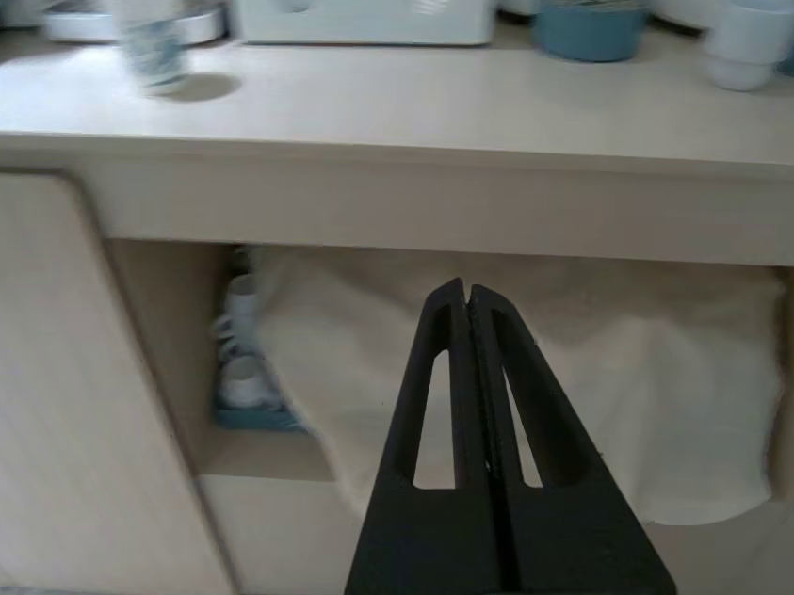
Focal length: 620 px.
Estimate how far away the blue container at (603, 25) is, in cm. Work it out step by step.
True size ≈ 11.1 cm
Endpoints: (536, 17), (642, 31)
Size in the image = √((642 − 536)² + (31 − 17)²) = 107 px
Depth = focal length × true size ÷ size in the image = 620 × 11.1 ÷ 107 = 64.3 cm
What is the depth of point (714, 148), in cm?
50.1
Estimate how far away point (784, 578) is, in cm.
94.2
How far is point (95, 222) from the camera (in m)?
0.555
